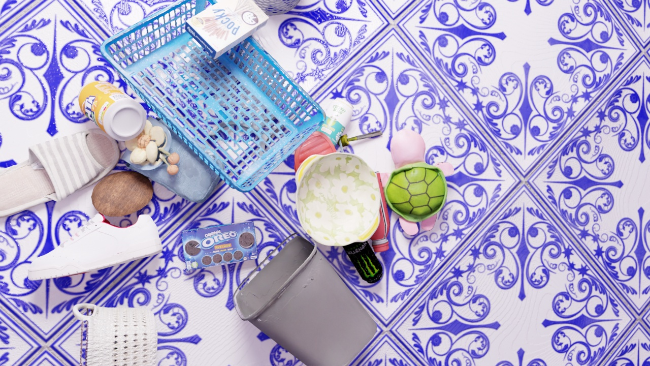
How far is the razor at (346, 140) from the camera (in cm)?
104.6
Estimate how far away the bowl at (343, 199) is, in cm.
95.1
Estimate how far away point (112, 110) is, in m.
0.83
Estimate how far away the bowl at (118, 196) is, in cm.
90.8
